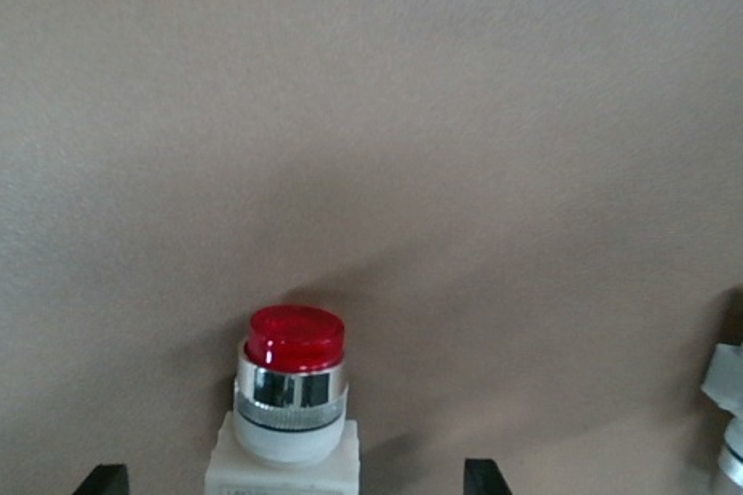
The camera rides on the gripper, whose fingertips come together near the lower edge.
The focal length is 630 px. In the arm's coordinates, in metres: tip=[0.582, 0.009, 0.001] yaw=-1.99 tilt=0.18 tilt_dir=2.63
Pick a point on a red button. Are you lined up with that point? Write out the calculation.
Red button: at (285, 473)
Going straight down, the gripper lands at: (298, 480)
Gap right in the image ≈ -0.001 m
Gap up in the image ≈ 0.010 m
Image right, in the arm's axes = (cos(yaw), sin(yaw)) = (cos(-1.99), sin(-1.99)) = (-0.407, -0.913)
Image up, in the arm's axes = (-sin(yaw), cos(yaw)) = (0.913, -0.407)
Move = gap right * image right + gap up * image up = -0.001 * (-0.407, -0.913) + 0.010 * (0.913, -0.407) = (0.010, -0.003) m
Goal = tip + move = (0.582, 0.009) + (0.010, -0.003) = (0.592, 0.006) m
Distance to move = sqrt(0.010^2 + (-0.003)^2) = 0.010 m
Lined up (within 0.02 m)? 0.010 < 0.02, so yes
